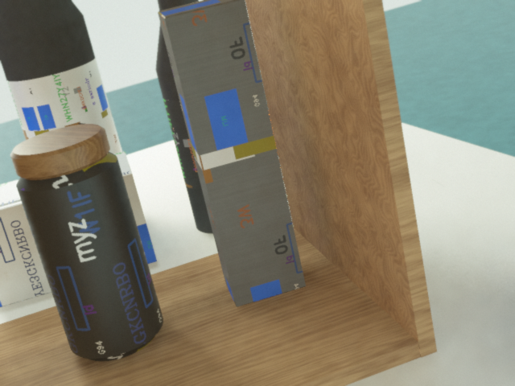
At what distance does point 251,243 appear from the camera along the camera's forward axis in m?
0.512

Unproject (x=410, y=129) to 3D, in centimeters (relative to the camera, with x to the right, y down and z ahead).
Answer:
(15.3, -6.3, 81.8)

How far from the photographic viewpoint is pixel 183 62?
46.9 centimetres

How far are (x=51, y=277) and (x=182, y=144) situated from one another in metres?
0.204

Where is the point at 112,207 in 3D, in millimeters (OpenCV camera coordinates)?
(-83, 8, 466)

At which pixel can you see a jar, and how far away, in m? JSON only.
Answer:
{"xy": [88, 241], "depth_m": 0.461}

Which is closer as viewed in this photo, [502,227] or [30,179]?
[30,179]

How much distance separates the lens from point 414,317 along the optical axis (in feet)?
1.437

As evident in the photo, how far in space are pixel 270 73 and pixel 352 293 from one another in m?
0.161

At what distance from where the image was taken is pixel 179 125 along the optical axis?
64.5cm

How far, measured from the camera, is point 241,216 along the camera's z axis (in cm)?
50.5

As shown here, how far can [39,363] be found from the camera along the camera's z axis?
50.9 cm

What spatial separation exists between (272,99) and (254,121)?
0.089 meters

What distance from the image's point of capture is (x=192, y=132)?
1.587ft

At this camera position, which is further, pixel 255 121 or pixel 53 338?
pixel 53 338

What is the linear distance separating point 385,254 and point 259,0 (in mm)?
192

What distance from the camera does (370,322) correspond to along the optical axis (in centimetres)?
47.2

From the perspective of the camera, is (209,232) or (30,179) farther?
(209,232)
